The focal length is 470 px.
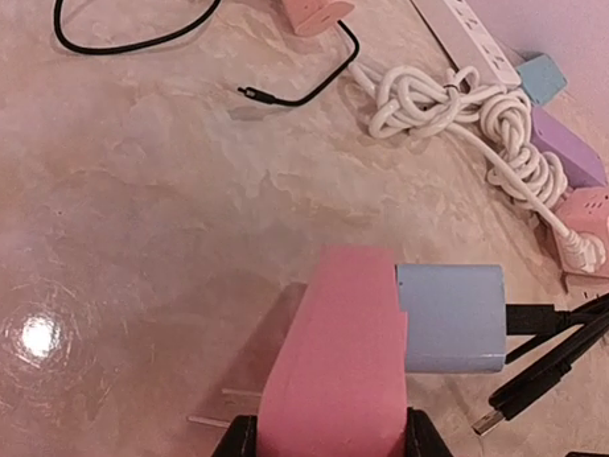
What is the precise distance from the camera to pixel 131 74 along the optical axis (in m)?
0.232

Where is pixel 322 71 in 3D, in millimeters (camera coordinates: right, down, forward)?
(13, -109, 313)

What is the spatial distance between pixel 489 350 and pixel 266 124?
0.584 ft

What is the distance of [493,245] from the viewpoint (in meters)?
0.340

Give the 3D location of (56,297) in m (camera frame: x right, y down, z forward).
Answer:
(-0.103, 0.030, 0.174)

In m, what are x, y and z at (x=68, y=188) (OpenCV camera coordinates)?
(-0.107, -0.017, 0.193)

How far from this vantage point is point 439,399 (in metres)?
0.255

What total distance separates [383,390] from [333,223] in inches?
6.93

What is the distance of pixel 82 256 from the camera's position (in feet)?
0.611

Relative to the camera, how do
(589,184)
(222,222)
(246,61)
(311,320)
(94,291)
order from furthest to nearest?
(589,184)
(246,61)
(222,222)
(94,291)
(311,320)

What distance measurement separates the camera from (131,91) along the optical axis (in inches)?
9.00

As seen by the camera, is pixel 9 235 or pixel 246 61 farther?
pixel 246 61

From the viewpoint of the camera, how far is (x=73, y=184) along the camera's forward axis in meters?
0.195

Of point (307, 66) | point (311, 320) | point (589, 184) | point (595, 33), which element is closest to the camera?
point (311, 320)

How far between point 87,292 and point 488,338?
0.160 metres

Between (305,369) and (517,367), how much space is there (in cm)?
25.8

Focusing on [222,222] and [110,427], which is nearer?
[110,427]

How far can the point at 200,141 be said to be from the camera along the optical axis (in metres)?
0.240

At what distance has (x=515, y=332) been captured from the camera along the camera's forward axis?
167 mm

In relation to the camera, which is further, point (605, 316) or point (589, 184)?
point (589, 184)

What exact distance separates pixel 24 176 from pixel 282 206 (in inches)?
5.25

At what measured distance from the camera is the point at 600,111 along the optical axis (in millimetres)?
619

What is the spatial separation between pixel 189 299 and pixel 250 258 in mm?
39
